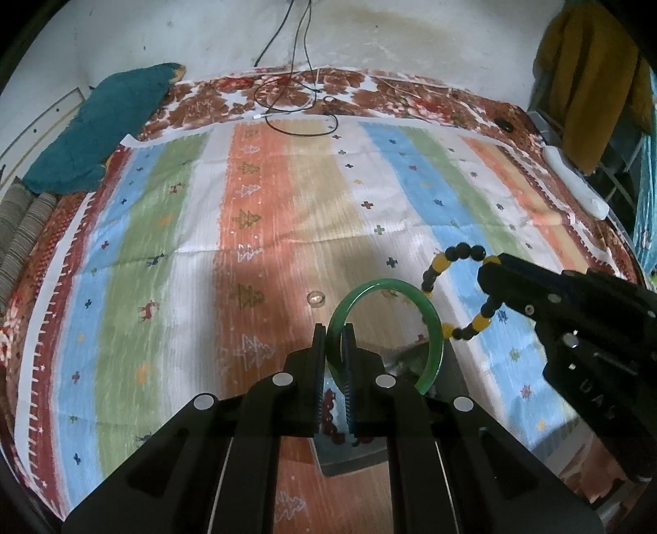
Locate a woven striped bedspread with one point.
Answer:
173,230
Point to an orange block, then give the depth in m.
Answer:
orange block not visible
